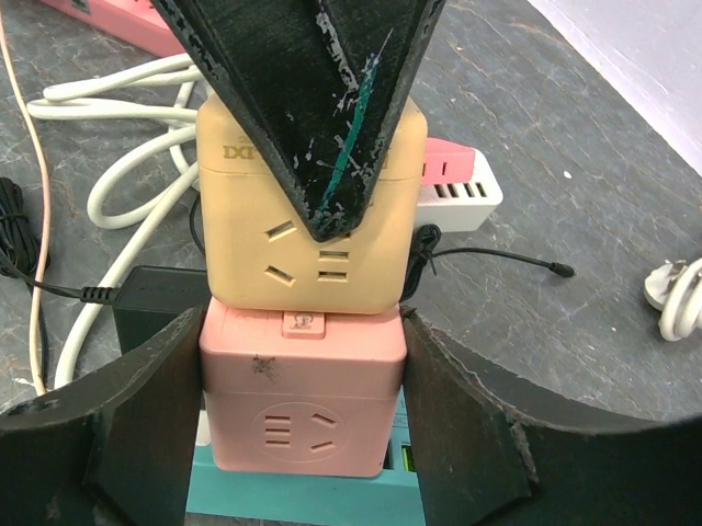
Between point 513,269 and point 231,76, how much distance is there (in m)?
0.28

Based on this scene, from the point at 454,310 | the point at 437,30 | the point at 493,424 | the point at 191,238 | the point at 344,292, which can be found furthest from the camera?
the point at 437,30

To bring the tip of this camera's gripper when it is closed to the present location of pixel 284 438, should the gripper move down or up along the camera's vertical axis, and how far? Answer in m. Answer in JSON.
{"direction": "down", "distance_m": 0.038}

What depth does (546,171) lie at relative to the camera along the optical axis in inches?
15.49

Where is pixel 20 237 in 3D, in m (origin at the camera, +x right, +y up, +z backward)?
(-0.165, 0.013, -0.222)

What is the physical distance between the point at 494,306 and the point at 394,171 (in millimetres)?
215

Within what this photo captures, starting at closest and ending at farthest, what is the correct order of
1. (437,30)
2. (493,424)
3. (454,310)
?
(493,424) < (454,310) < (437,30)

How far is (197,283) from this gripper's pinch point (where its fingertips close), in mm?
44

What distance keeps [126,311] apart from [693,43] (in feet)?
1.78

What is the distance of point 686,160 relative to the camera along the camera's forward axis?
466 mm

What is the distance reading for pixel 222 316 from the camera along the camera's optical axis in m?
0.13

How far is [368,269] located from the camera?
124 millimetres

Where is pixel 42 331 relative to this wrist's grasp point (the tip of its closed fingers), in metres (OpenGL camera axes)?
(-0.132, -0.015, -0.064)

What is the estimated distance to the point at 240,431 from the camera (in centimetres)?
14.4

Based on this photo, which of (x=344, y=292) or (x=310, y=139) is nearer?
(x=310, y=139)

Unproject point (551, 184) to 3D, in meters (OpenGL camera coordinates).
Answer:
(0.156, 0.061, -0.386)

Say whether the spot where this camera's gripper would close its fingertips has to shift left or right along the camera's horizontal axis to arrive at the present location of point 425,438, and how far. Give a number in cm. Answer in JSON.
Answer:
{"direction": "right", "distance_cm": 3.3}

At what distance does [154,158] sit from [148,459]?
23.6cm

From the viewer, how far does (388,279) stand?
0.13 meters

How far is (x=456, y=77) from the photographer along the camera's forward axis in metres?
0.43

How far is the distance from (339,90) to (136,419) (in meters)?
0.07

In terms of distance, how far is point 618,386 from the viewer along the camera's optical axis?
30.4 centimetres

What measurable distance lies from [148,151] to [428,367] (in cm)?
19.8

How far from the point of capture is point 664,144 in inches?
18.50

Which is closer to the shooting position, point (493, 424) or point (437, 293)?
point (493, 424)

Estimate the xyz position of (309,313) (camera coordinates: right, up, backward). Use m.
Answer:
(-0.012, -0.014, -0.134)

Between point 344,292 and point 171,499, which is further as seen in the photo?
point 344,292
